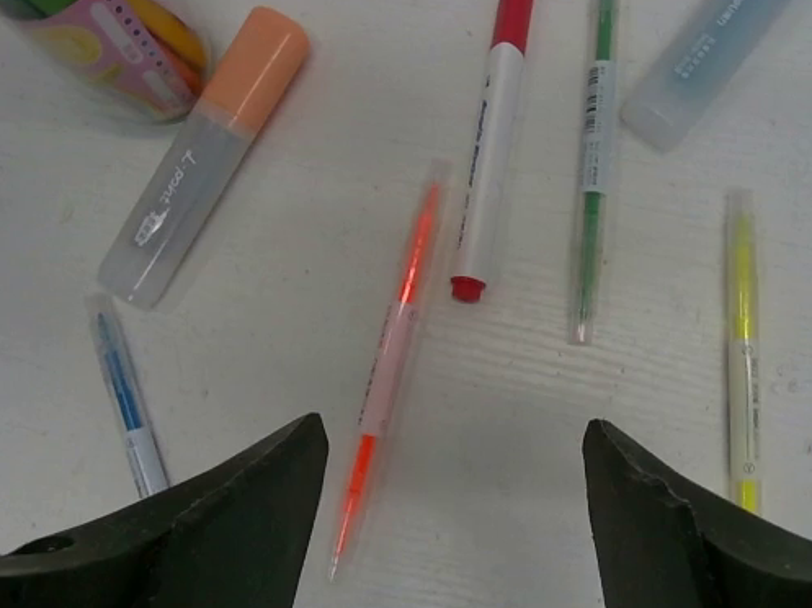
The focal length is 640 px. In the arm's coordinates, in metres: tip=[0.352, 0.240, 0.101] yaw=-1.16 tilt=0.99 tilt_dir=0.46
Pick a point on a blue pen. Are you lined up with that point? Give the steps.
Blue pen: pixel (688, 76)
Going straight down, the gripper lands at: (482, 432)
Error right in the picture ≈ 0.073 m
Error up in the picture ≈ 0.125 m
Picture right, in the arm's axes = (cos(yaw), sin(yaw)) = (cos(-1.16), sin(-1.16)) = (0.399, -0.917)
Picture up, in the arm's axes = (-sin(yaw), cos(yaw)) = (0.917, 0.399)
Move = error right × picture right + error up × picture up = 0.073 × (0.399, -0.917) + 0.125 × (0.917, 0.399) = (0.144, -0.017) m
New position = tip + move = (0.352, 0.240) + (0.144, -0.017) = (0.496, 0.223) m
Distance to move = √(0.144² + (-0.017)²) = 0.145 m
Lined up (within 0.02 m)? 0.145 ≥ 0.02, so no
